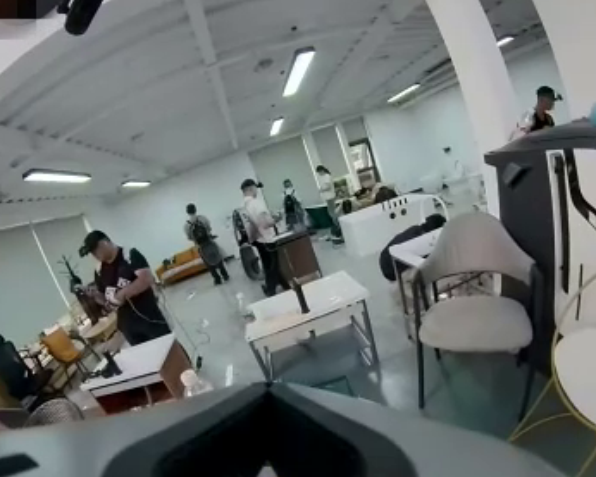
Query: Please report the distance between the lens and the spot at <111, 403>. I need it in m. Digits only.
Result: 1.30
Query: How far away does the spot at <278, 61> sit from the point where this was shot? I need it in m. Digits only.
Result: 2.91
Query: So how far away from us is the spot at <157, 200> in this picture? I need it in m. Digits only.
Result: 4.87
